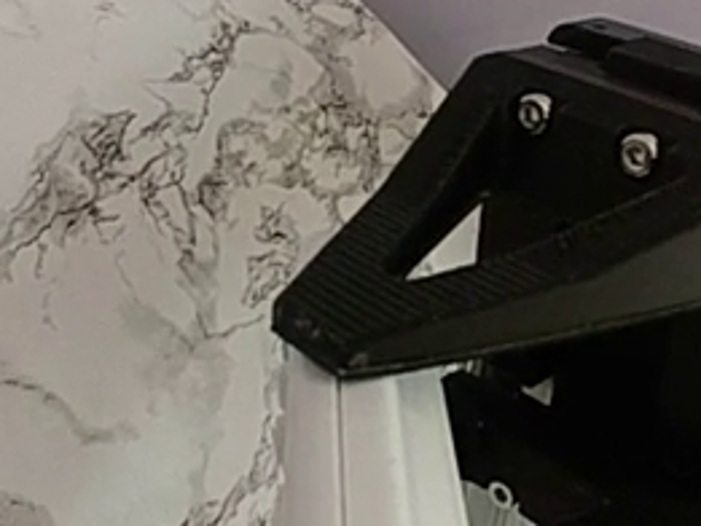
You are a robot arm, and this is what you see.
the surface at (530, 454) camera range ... 175 mm
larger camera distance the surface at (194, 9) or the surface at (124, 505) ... the surface at (194, 9)
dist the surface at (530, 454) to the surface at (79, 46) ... 302 mm
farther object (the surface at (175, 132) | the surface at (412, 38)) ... the surface at (412, 38)
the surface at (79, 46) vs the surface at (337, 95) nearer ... the surface at (79, 46)
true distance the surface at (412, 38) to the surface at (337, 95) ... 179 mm
